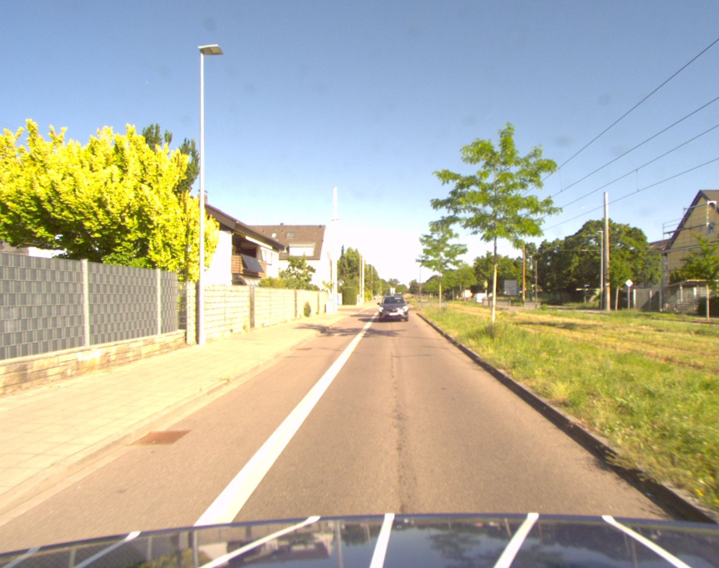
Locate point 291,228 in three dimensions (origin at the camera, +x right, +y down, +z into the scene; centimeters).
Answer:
(-1069, -891, 7108)

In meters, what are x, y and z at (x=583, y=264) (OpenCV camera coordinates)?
(34.76, -2.95, 63.04)

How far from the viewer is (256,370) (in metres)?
9.75

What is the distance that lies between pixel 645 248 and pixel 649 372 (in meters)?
58.3

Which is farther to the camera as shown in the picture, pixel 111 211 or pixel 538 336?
pixel 538 336

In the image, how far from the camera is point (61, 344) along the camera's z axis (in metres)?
7.89

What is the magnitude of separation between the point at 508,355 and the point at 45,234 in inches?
528

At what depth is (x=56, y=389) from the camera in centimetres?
751

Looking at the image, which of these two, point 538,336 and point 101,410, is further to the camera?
point 538,336

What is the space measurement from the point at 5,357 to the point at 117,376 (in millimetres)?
2119

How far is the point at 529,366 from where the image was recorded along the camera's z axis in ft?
26.3

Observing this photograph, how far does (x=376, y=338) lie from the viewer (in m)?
16.7

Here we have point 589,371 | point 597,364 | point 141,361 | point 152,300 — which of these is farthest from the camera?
point 152,300

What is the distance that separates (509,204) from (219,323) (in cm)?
1006

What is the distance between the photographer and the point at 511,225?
517 inches

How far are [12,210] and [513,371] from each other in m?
13.4

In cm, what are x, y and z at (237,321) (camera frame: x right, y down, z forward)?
(-451, 143, 1635)

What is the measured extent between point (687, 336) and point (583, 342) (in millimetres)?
5327

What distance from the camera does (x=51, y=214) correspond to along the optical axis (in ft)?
39.9

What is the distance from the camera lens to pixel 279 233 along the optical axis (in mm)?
69969

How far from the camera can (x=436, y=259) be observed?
1054 inches

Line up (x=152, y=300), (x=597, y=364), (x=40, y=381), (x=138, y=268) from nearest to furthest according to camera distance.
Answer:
(x=40, y=381)
(x=597, y=364)
(x=152, y=300)
(x=138, y=268)

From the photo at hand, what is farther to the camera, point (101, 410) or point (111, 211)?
point (111, 211)
